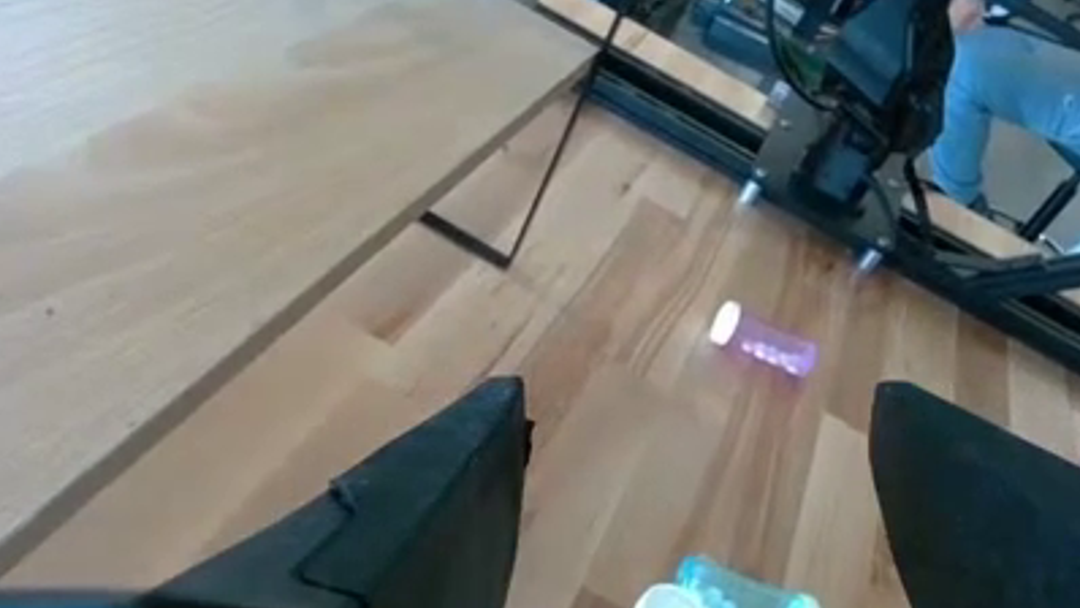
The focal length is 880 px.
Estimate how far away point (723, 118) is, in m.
0.739
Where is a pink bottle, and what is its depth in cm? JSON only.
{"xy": [742, 332], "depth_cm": 53.9}
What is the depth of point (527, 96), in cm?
36.8
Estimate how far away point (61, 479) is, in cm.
17.8
